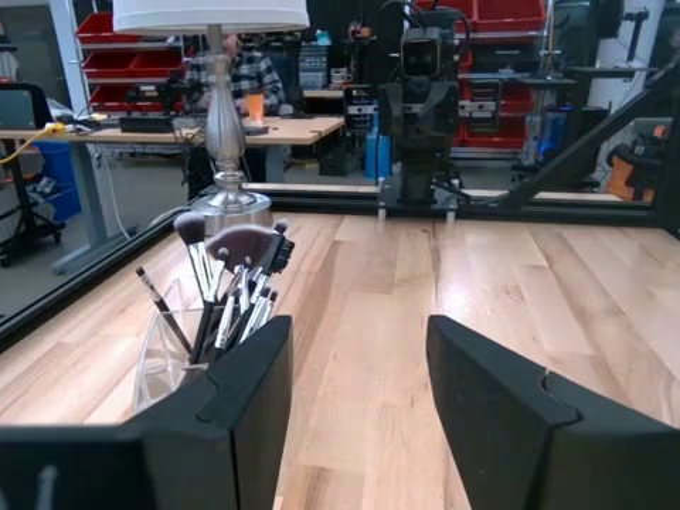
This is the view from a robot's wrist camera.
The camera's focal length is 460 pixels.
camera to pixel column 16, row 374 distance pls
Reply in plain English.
The depth of pixel column 16, row 374 is 0.37 meters.
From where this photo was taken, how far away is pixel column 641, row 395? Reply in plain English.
Relative to the camera, pixel column 641, row 395 sits at a depth of 0.35 meters.
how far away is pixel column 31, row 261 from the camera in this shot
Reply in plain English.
The depth of pixel column 31, row 261 is 2.97 meters.
